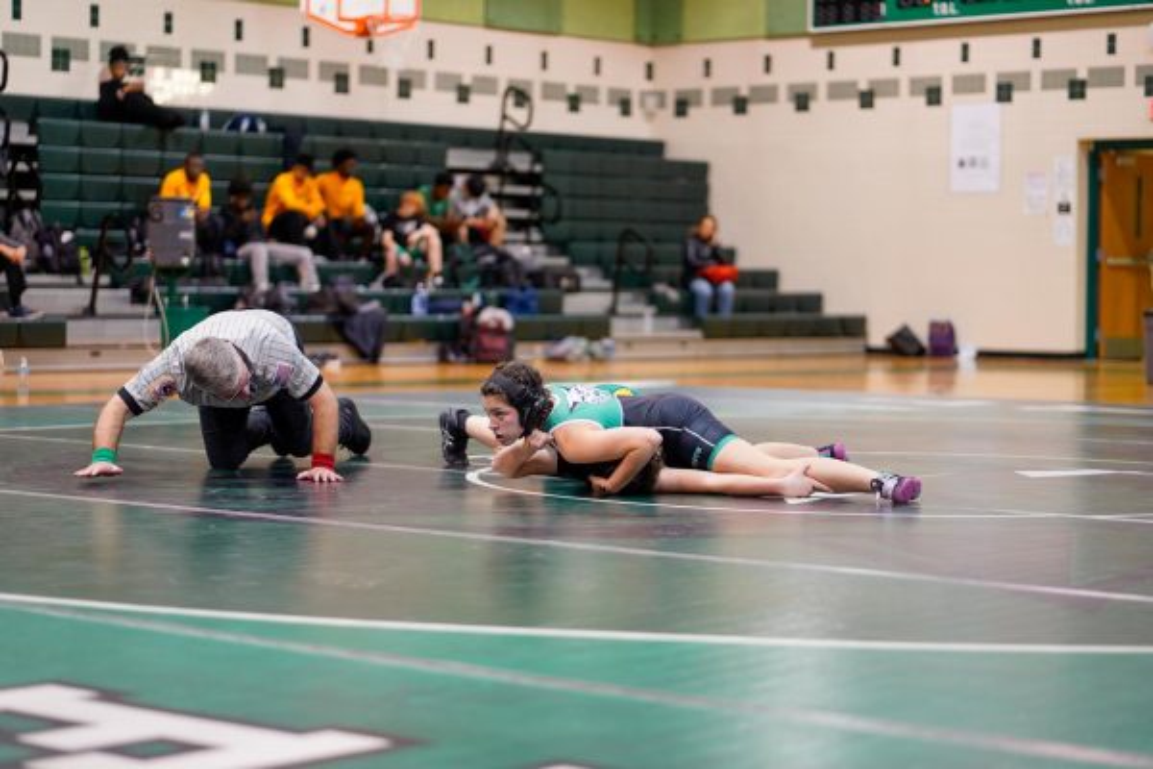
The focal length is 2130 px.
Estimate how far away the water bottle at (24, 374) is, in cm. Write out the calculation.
Edge pixels: (24, 355), (23, 398)
Actual size ~ 36.8 cm
Size in the image = sqrt((24 - 23)**2 + (398 - 355)**2) = 43 px
Depth = focal length * actual size / size in the image = 2130 * 36.8 / 43 = 1822.9 cm
